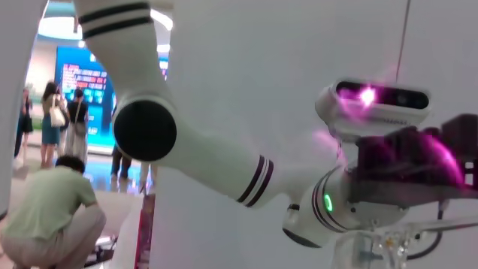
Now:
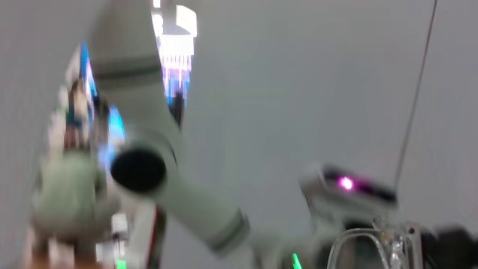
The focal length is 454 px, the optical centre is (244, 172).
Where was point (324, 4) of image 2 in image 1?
out of view
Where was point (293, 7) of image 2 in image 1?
out of view
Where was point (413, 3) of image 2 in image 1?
out of view
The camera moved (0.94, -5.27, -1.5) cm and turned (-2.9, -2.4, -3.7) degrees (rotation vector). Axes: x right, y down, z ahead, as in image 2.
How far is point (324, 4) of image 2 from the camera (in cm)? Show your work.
In image 1: out of view, so can't triangulate
Depth ≈ 76.3 cm
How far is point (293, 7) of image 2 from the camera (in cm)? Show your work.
In image 1: out of view, so can't triangulate
Depth ≈ 77.5 cm
